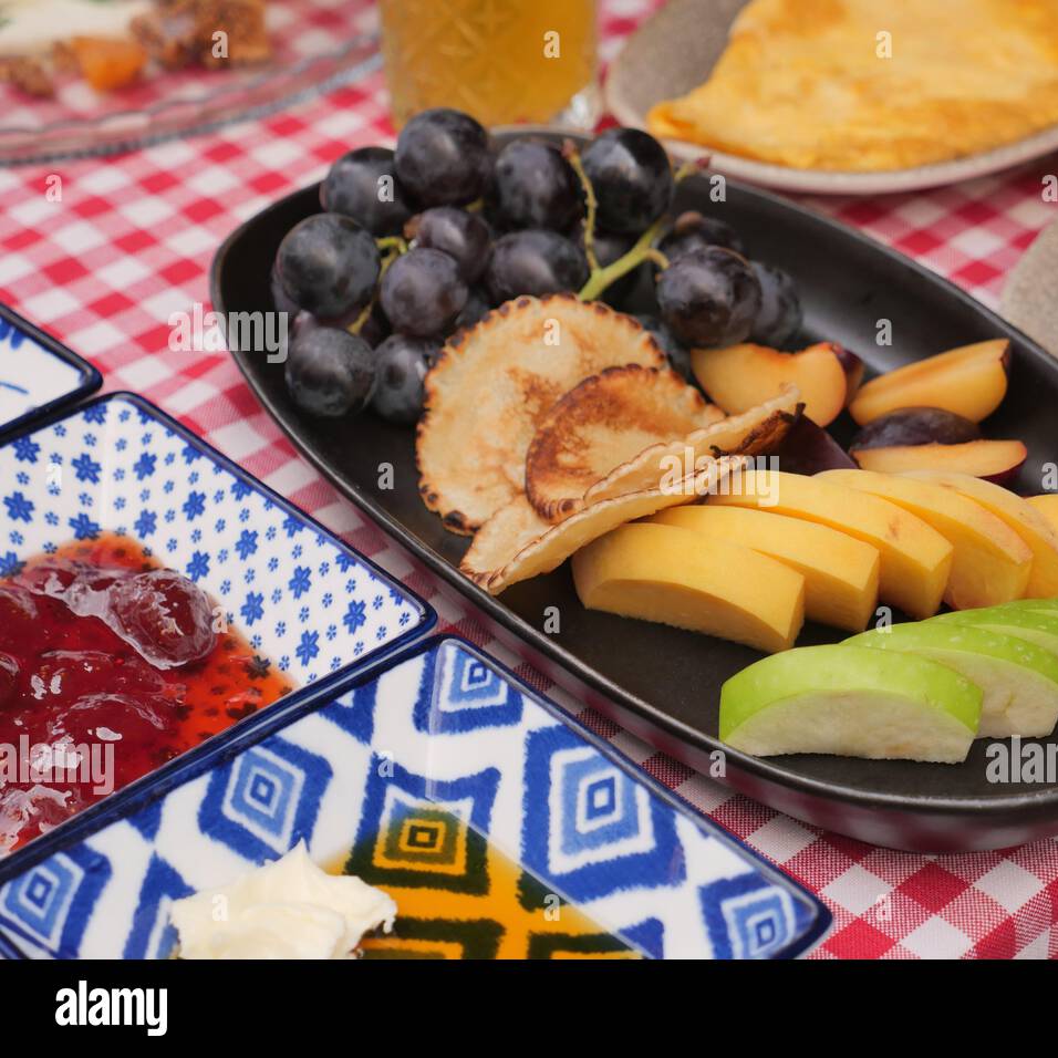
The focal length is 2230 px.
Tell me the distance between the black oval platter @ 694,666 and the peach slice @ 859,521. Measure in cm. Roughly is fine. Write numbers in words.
six centimetres
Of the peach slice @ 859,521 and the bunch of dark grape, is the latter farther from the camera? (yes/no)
yes
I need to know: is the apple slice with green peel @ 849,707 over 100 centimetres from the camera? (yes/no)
no
